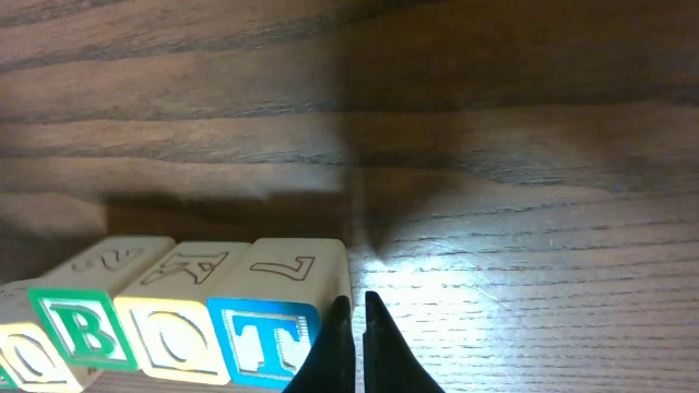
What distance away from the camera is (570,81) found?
0.263ft

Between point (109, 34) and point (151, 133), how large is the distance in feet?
0.096

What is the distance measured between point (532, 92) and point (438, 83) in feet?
0.071

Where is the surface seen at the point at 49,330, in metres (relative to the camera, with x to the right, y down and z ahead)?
(-0.091, 0.042, 0.108)

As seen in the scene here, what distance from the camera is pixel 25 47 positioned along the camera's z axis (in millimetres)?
107

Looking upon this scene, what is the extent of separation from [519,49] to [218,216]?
97mm

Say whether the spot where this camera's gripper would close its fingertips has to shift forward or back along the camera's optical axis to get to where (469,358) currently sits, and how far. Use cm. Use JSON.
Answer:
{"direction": "forward", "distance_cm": 2.1}

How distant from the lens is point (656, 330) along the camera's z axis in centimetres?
9.8

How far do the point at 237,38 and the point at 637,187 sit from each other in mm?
107

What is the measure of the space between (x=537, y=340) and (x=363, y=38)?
101mm

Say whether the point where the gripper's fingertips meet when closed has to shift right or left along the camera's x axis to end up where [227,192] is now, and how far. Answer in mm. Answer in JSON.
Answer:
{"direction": "left", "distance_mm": 37}

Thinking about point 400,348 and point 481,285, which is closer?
point 400,348

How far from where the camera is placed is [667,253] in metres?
0.090

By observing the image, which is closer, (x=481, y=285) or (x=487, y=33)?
(x=487, y=33)

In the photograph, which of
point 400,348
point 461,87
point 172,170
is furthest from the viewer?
point 172,170

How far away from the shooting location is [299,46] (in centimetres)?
9.0

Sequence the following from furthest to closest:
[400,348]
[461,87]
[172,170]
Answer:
1. [172,170]
2. [461,87]
3. [400,348]

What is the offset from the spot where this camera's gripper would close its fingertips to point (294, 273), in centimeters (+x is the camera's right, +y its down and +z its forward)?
(-1.3, -1.4, -0.1)

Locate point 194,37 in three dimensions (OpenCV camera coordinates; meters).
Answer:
(-0.041, -0.042, 0.095)

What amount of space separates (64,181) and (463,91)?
0.135m

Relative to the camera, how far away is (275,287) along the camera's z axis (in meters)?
0.088

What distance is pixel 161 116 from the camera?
0.106 meters

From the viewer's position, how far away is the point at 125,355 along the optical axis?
105 millimetres

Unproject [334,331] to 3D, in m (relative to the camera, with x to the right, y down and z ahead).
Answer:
(-0.002, 0.028, 0.073)

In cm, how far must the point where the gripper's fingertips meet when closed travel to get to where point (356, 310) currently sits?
2.3

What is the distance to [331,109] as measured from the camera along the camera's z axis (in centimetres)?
9.4

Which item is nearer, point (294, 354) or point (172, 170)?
point (294, 354)
